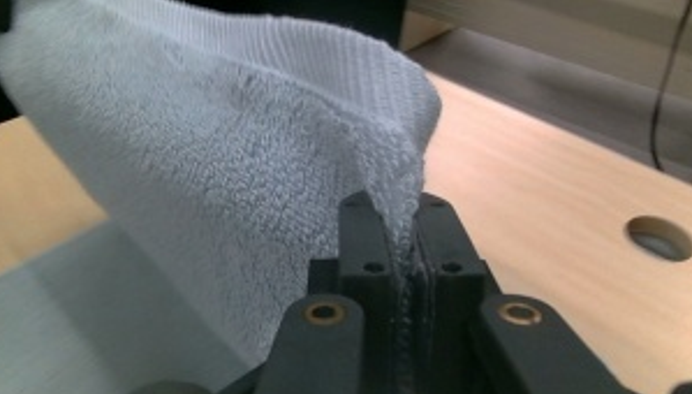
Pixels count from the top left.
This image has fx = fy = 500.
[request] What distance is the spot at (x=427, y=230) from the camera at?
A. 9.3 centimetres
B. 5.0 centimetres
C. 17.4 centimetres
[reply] A.
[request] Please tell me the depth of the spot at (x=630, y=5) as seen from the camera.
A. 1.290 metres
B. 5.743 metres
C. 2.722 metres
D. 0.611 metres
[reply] A.
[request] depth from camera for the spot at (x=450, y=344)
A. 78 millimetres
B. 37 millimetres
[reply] A.
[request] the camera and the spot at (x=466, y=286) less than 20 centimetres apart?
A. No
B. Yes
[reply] B.
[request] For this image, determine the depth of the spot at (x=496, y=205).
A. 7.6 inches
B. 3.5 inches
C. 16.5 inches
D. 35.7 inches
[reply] C.
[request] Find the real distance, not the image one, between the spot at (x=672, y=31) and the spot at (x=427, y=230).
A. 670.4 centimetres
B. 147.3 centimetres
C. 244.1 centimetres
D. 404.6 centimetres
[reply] B.
